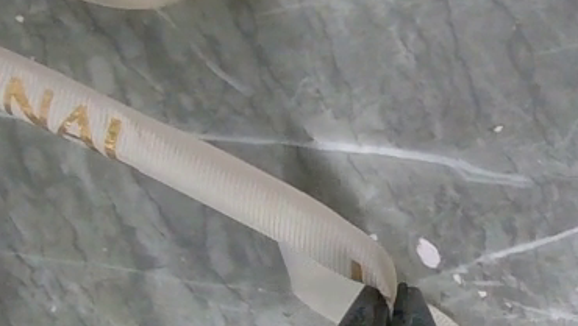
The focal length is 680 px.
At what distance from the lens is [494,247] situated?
173 millimetres

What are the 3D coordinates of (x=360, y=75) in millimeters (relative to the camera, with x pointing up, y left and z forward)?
(23, -19, 177)

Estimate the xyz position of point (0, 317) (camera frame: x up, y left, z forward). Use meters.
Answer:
(-0.045, 0.081, 0.211)

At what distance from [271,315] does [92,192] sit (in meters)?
0.059

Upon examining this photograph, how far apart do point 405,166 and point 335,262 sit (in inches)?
1.39

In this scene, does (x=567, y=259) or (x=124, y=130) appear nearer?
(x=124, y=130)

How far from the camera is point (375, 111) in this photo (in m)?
0.177

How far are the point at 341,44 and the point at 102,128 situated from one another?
64 mm

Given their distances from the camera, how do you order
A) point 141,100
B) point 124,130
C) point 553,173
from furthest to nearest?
point 141,100
point 553,173
point 124,130

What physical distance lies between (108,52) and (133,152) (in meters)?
0.055

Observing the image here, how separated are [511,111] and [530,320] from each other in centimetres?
5.7

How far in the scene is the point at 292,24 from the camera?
180mm

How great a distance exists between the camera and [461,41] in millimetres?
170

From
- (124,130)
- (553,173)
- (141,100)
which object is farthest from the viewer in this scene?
(141,100)

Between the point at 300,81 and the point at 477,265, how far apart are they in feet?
0.222

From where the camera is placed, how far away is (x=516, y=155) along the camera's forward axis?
169 millimetres

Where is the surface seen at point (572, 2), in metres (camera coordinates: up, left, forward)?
(0.041, -0.071, 0.162)

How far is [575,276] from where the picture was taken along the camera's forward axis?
16.9 centimetres

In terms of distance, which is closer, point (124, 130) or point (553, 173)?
point (124, 130)

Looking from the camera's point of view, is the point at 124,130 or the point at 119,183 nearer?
the point at 124,130

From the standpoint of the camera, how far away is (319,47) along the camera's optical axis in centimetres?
17.9

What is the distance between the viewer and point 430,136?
174mm

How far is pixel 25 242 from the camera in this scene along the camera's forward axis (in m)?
0.206
